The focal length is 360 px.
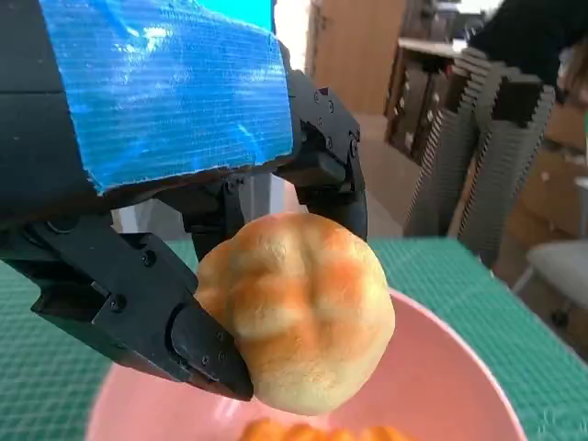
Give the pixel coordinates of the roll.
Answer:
[299, 308]

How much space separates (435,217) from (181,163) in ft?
4.197

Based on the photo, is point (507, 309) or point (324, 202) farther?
point (507, 309)

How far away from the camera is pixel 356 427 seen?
238mm

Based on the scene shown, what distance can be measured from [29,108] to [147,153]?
0.057ft

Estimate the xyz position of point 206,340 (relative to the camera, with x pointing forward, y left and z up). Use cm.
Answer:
(9.3, 2.2, -3.0)

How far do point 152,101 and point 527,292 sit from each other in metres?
1.279

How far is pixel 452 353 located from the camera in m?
0.219

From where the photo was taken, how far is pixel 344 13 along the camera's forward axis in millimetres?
2587

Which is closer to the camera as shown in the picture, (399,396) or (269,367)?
(269,367)

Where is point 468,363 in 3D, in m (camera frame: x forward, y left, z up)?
(0.210, -0.103, -0.083)

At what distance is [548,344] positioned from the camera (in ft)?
1.122

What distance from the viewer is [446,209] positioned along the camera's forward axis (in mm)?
1217

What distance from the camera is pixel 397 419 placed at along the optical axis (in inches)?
8.95

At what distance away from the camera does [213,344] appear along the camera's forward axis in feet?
0.313

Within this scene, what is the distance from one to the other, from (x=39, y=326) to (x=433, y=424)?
1.064ft

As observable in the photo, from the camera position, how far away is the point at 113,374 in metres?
0.165
